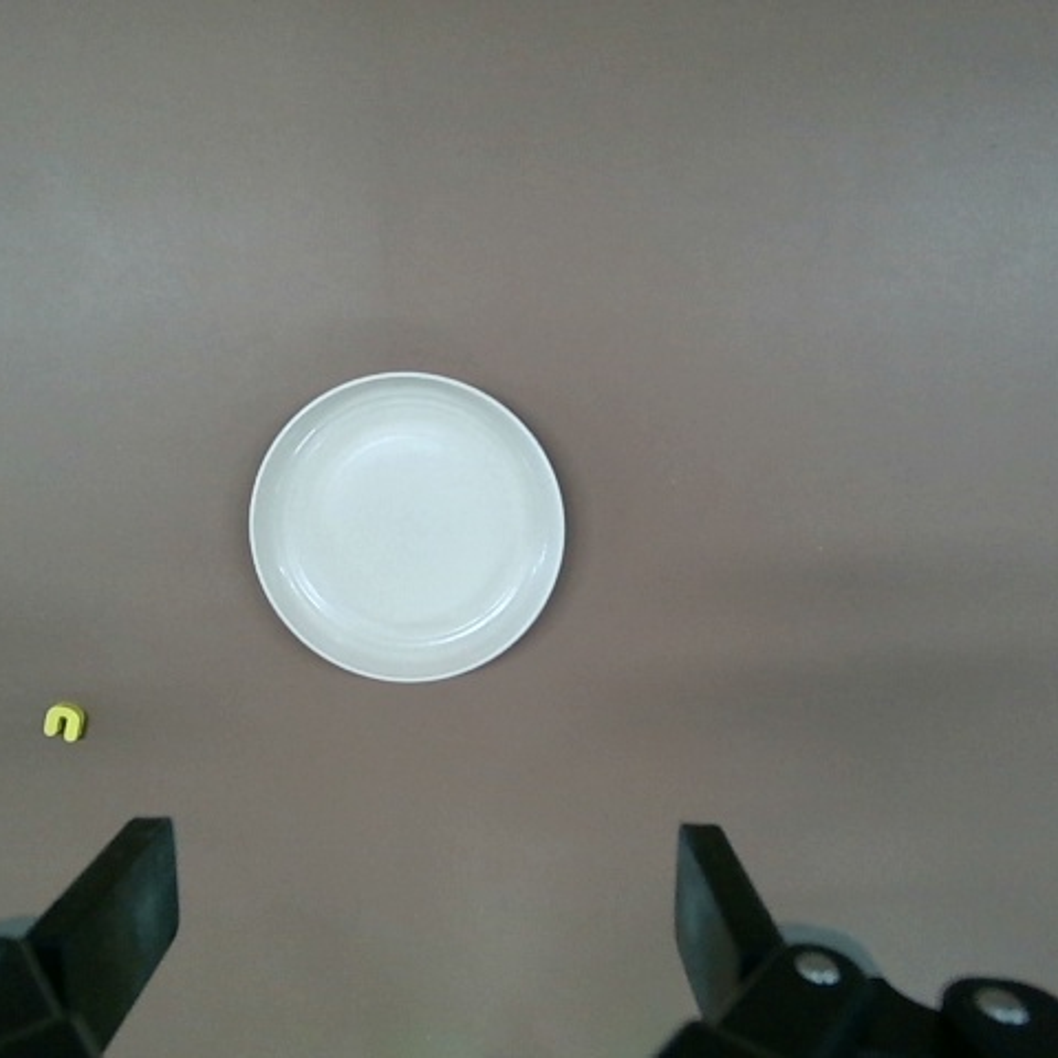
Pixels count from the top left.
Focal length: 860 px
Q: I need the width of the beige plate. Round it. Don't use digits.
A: twenty centimetres
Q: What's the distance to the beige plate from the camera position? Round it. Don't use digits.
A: fifty-six centimetres
